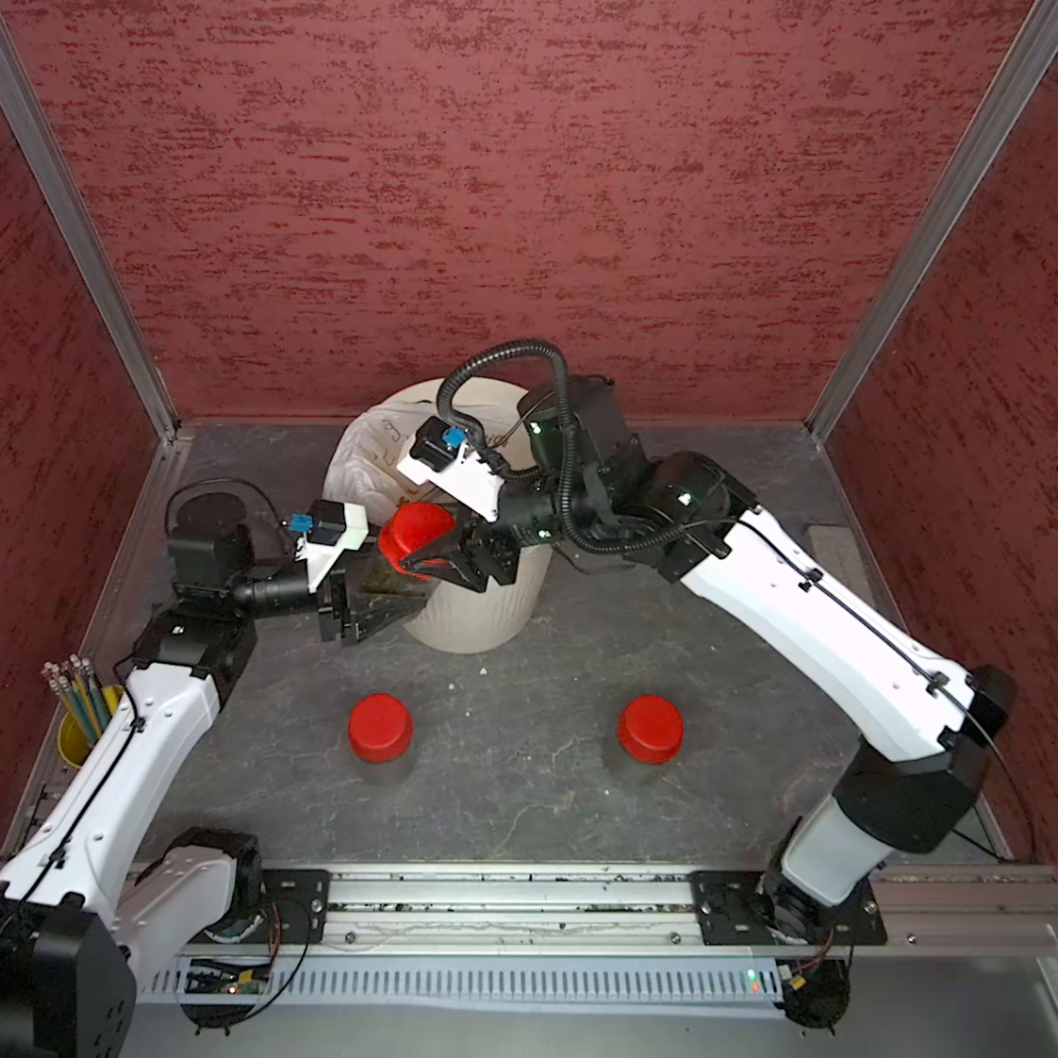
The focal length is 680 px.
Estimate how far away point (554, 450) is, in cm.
50.0
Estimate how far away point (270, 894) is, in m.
0.76
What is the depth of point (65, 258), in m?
0.97
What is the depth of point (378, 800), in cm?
83.1
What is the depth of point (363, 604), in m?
0.62
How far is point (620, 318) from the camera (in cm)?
109.1
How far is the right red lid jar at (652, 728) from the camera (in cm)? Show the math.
Edges: (621, 712), (682, 743)
Real span ≈ 7.3 cm
Span in the image = √((682 − 621)² + (743 − 712)²) = 68 px
Depth = focal length × real span ÷ span in the image = 680 × 7.3 ÷ 68 = 73.0 cm
